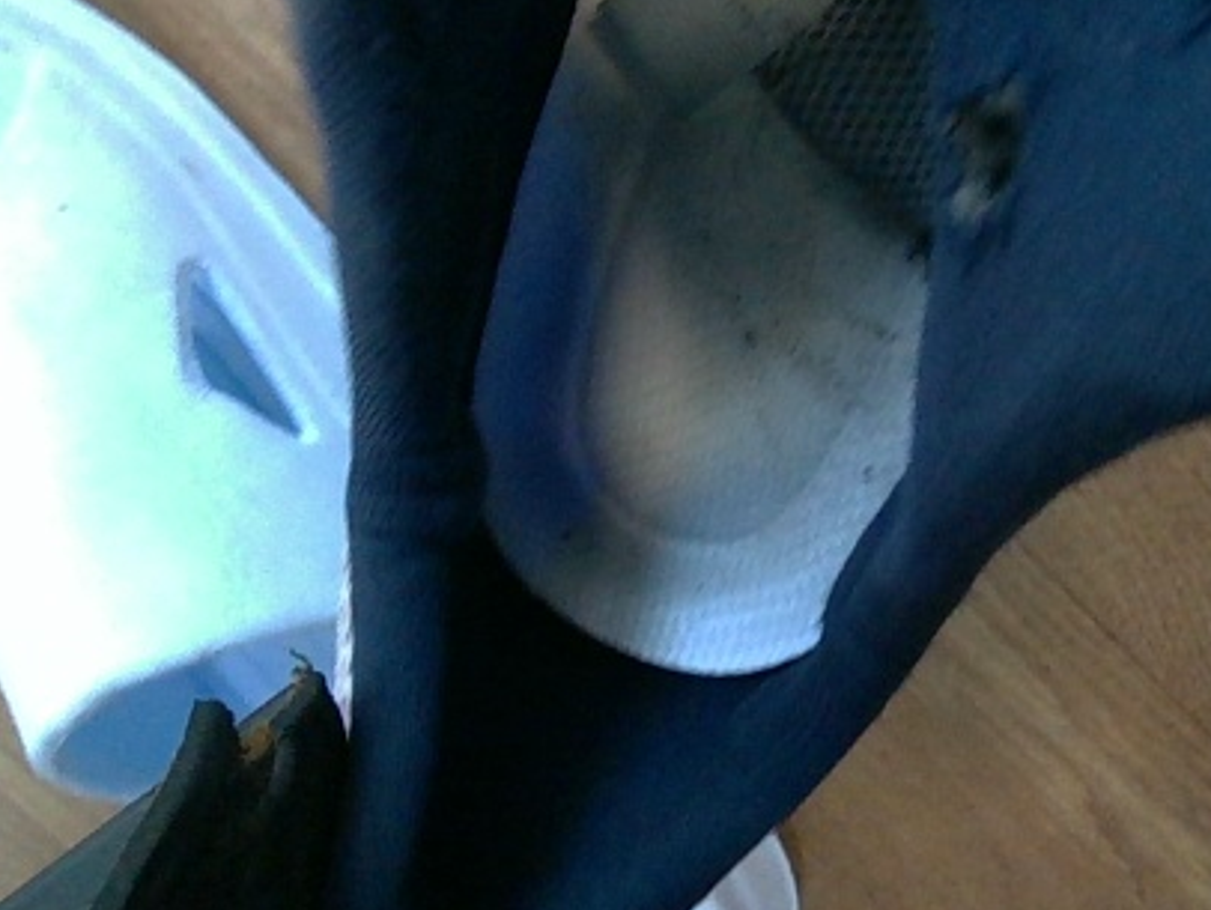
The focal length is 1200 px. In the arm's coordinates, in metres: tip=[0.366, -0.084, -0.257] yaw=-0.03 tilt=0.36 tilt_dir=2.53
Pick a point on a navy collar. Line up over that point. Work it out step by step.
Navy collar: pixel (431, 634)
Spot straight below the gripper: (816, 718)
Error right in the image ~ -0.030 m
Error up in the image ~ 0.008 m
Image right, in the arm's axes = (cos(yaw), sin(yaw)) = (cos(-0.03), sin(-0.03)) = (1.000, -0.030)
Image up, in the arm's axes = (-sin(yaw), cos(yaw)) = (0.030, 1.000)
Move = error right * image right + error up * image up = -0.030 * (1.000, -0.030) + 0.008 * (0.030, 1.000) = (-0.030, 0.009) m
Goal = tip + move = (0.366, -0.084) + (-0.030, 0.009) = (0.336, -0.075) m
Length of the move = sqrt((-0.030)**2 + 0.009**2) = 0.031 m
Already lined up (within 0.02 m)? 0.031 >= 0.02, so no
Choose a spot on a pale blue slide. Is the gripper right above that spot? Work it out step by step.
Pale blue slide: pixel (61, 395)
Spot straight below the gripper: (816, 718)
Error right in the image ~ -0.130 m
Error up in the image ~ 0.001 m
Image right, in the arm's axes = (cos(yaw), sin(yaw)) = (cos(-0.03), sin(-0.03)) = (1.000, -0.030)
Image up, in the arm's axes = (-sin(yaw), cos(yaw)) = (0.030, 1.000)
Move = error right * image right + error up * image up = -0.130 * (1.000, -0.030) + 0.001 * (0.030, 1.000) = (-0.130, 0.005) m
Goal = tip + move = (0.366, -0.084) + (-0.130, 0.005) = (0.236, -0.079) m
Length of the move = sqrt((-0.130)**2 + 0.005**2) = 0.130 m
Lined up (within 0.02 m)? 0.130 >= 0.02, so no
